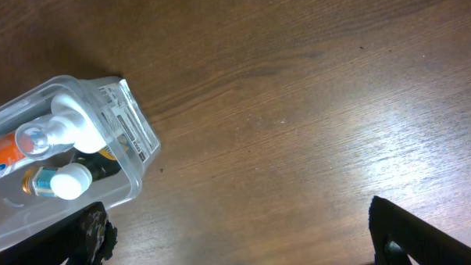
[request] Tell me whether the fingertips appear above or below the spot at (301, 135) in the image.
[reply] The fingertips appear below the spot at (301, 135) in the image.
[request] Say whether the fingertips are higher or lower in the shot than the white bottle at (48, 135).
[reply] In the shot, the fingertips appear lower than the white bottle at (48, 135).
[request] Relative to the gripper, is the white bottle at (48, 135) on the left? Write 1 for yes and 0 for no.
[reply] 1
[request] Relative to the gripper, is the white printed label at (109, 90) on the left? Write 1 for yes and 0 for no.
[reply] 1
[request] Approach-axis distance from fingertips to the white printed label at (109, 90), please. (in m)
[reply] About 0.186 metres along the axis.
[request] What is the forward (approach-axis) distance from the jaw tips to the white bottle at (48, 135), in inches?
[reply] Estimated 3.9 inches.
